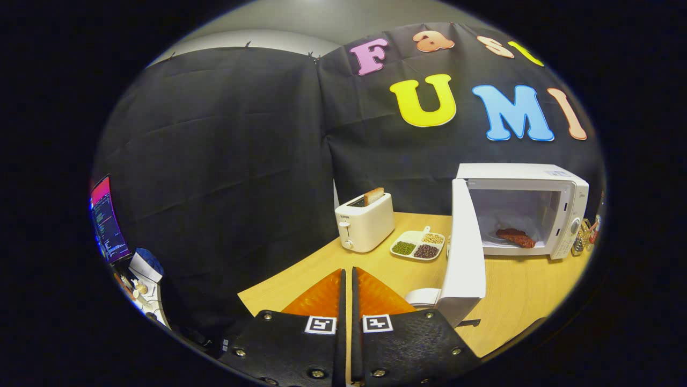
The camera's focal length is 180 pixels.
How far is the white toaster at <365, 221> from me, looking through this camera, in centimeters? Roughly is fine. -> Approximately 49 centimeters.
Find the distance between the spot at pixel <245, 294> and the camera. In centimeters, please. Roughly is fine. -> The camera is 39 centimeters from the spot at pixel <245, 294>.
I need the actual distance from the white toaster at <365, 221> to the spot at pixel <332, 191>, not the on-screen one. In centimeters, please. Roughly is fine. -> 53 centimeters or so.
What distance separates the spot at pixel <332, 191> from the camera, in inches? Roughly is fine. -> Maybe 39 inches.
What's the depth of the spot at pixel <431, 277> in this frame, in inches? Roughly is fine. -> It's about 14 inches away.
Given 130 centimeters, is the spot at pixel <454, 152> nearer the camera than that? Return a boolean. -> true
